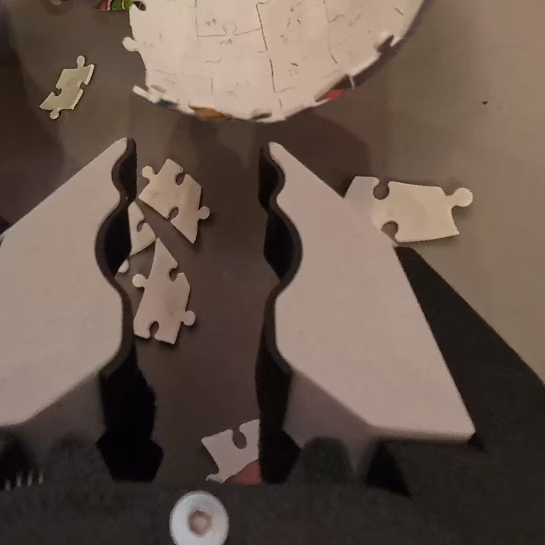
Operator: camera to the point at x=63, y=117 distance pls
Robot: 0.250 m.
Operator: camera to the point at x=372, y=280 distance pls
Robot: 0.091 m.
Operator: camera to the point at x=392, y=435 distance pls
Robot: 0.070 m.
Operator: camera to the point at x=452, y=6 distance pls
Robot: 0.170 m.
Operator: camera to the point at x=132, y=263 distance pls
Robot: 0.213 m.
